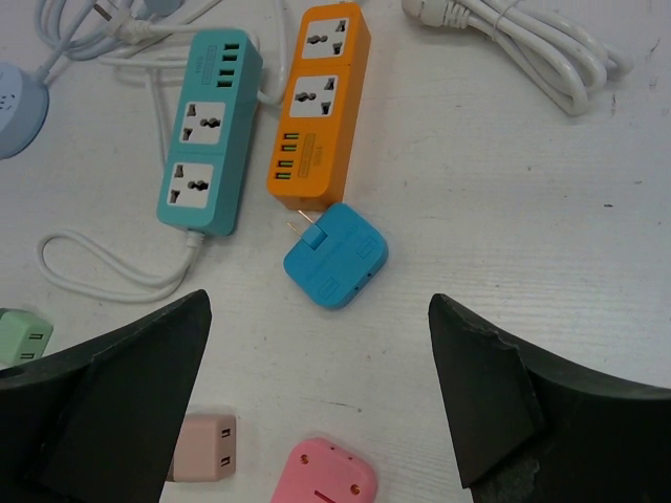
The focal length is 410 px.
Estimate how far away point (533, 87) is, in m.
0.281
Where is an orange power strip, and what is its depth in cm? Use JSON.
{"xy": [320, 110], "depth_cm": 29.6}
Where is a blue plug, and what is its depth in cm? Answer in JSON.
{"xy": [341, 250], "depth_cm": 28.1}
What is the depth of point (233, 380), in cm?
30.2
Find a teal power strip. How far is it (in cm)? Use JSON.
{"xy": [206, 165], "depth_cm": 30.2}
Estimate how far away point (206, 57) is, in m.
0.318
